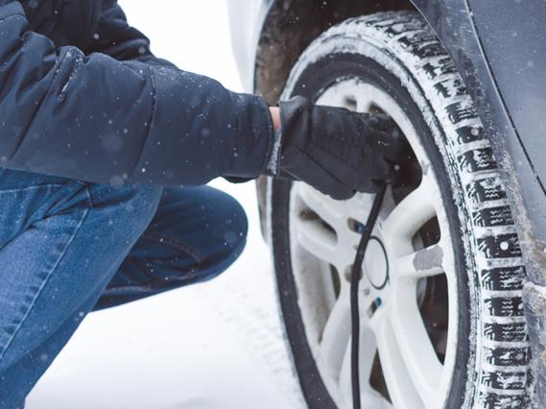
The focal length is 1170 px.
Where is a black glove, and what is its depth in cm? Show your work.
Pixel: (339, 148)
Edges: (280, 135), (407, 162)
Size in pixels = √((407 − 280)² + (162 − 135)²) = 130 px
Actual size ≈ 15.2 cm
Depth = focal length × actual size ÷ size in pixels = 1170 × 15.2 ÷ 130 = 136.8 cm
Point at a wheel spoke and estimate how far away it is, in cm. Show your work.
Pixel: (336, 336)
Edges: (329, 375), (345, 287)
Size in pixels = √((345 − 329)² + (375 − 287)²) = 89 px
Actual size ≈ 12.1 cm
Depth = focal length × actual size ÷ size in pixels = 1170 × 12.1 ÷ 89 = 159.1 cm
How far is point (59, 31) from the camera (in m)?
1.423
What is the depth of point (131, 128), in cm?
129.2
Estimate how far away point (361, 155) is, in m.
1.372
